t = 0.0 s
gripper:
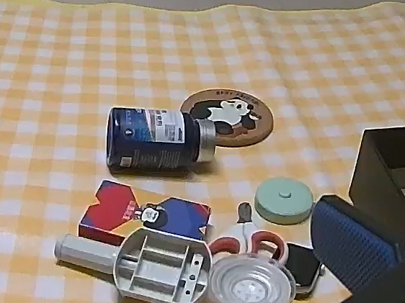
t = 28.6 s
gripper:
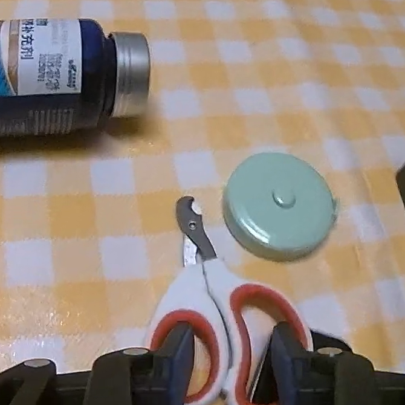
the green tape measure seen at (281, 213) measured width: 51 mm
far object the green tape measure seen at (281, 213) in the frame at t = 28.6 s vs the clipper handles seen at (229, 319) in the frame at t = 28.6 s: the green tape measure
